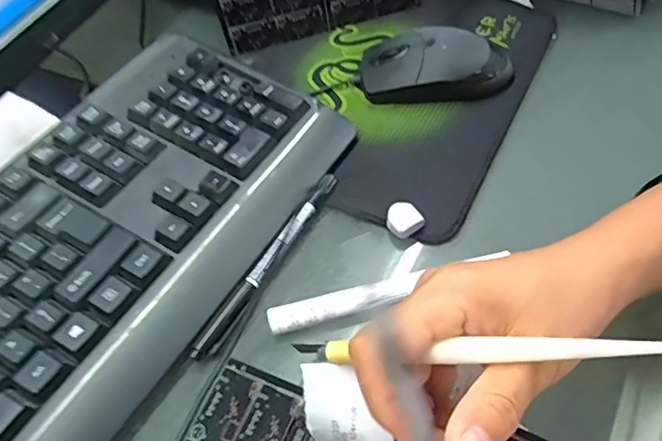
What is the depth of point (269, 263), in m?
0.338
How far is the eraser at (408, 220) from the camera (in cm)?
35.4
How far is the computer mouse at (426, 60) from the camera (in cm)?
41.7
